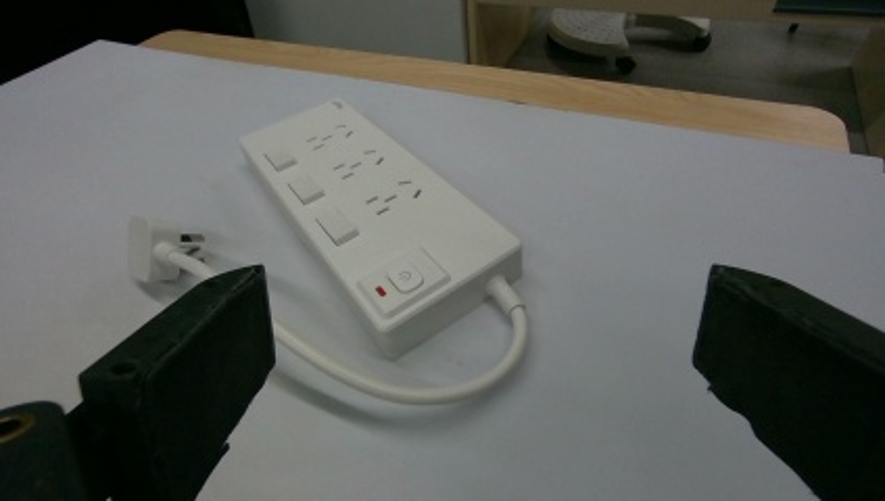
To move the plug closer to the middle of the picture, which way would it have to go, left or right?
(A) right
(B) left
A
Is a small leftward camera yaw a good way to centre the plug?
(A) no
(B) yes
B
